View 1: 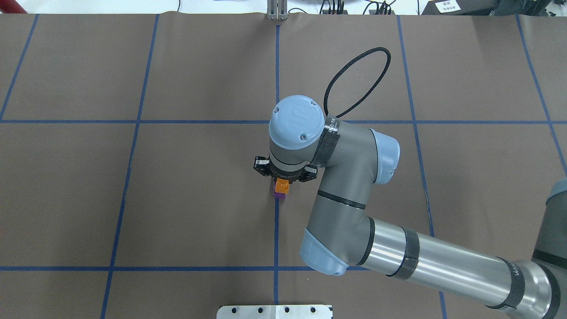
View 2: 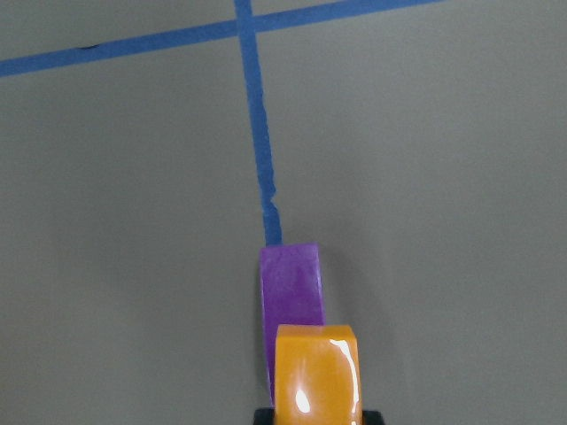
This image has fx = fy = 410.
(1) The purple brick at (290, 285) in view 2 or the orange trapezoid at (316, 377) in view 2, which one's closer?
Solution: The orange trapezoid.
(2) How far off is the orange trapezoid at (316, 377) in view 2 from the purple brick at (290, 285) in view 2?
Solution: About 2.6 inches.
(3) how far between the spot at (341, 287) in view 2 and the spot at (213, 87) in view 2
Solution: About 5.5 inches.
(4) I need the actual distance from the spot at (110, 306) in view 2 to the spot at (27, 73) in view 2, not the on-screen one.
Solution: About 6.0 inches.
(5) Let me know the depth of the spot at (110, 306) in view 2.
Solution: About 9.6 inches.
